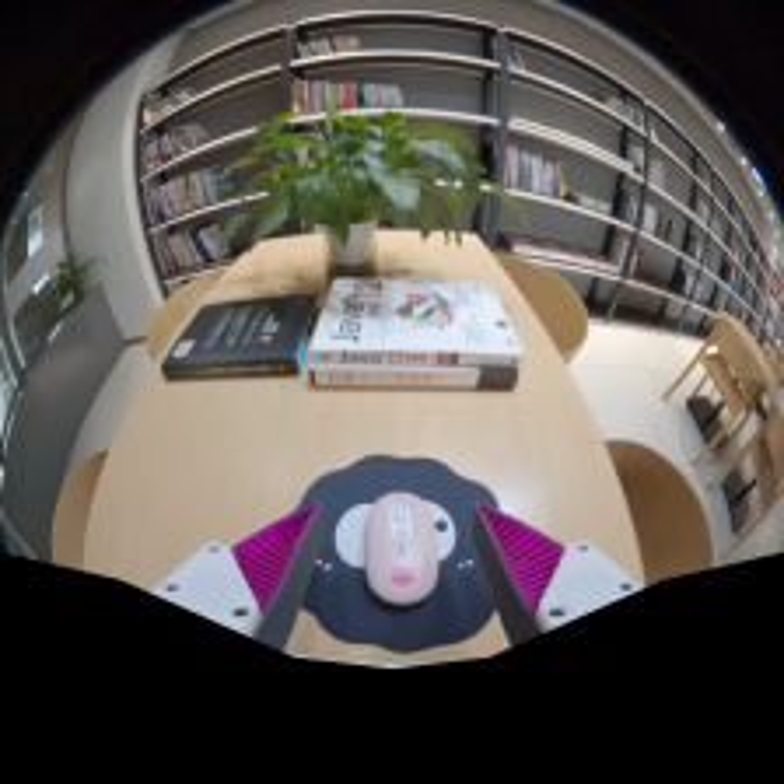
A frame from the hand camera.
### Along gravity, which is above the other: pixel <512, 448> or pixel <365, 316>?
Pixel <365, 316>

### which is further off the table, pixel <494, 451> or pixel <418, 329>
Pixel <418, 329>

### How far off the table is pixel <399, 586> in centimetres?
3.8 cm

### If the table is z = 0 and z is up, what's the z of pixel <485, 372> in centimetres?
2.6 cm

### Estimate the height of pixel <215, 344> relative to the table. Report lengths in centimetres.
3.2 cm

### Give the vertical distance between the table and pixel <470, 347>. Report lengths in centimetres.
5.2 cm

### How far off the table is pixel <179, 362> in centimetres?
3.0 cm

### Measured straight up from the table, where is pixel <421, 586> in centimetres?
3.6 cm

